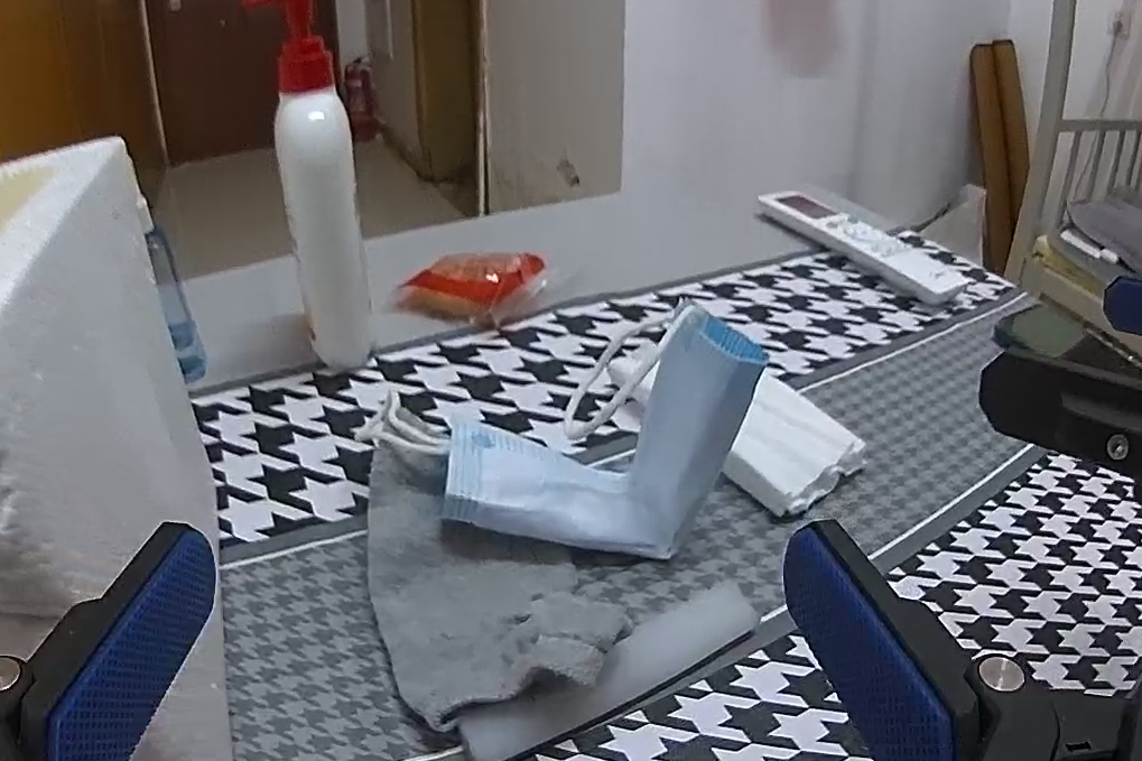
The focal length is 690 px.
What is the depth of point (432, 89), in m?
2.774
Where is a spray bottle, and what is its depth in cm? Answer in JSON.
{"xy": [314, 149], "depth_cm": 31.3}
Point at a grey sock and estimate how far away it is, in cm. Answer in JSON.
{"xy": [476, 614], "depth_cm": 23.1}
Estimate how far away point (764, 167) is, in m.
1.597
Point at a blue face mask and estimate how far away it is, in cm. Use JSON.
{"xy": [507, 483], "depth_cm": 24.8}
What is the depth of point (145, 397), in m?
0.193
